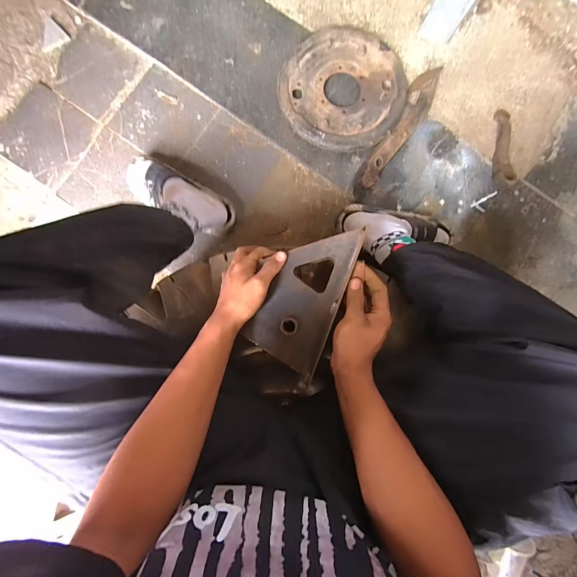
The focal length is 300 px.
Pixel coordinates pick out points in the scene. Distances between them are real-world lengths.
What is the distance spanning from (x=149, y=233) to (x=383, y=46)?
26.60 inches

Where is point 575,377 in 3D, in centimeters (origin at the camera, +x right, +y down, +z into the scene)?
(30.1, 9.3, 31.2)

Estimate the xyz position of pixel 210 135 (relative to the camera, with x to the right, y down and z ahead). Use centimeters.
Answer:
(-18.2, -35.7, 69.2)

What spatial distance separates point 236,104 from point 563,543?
1.249 meters

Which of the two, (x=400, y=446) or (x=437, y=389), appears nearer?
(x=400, y=446)

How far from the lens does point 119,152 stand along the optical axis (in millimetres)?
682

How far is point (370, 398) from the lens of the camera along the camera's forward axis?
1.200 feet

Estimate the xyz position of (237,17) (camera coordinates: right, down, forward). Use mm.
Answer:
(-117, -630, 688)

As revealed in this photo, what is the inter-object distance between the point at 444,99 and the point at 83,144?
855 millimetres

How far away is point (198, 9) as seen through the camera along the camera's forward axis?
2.236 ft

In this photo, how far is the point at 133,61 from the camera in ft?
2.234

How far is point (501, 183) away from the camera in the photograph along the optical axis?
69.4 cm

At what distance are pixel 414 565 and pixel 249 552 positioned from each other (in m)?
0.176

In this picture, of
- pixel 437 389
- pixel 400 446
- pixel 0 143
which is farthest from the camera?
pixel 0 143

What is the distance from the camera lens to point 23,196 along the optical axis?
0.675 metres

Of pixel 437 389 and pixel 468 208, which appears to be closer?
pixel 437 389

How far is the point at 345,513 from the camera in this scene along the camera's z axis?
12.67 inches

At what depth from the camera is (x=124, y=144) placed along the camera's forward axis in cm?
68.3

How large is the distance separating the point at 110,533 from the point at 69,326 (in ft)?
0.651

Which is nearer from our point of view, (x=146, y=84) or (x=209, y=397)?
(x=209, y=397)

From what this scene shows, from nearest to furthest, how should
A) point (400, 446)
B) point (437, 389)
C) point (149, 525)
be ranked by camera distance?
1. point (149, 525)
2. point (400, 446)
3. point (437, 389)

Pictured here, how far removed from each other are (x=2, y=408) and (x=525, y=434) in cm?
54.3

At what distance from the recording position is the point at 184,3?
26.76 inches
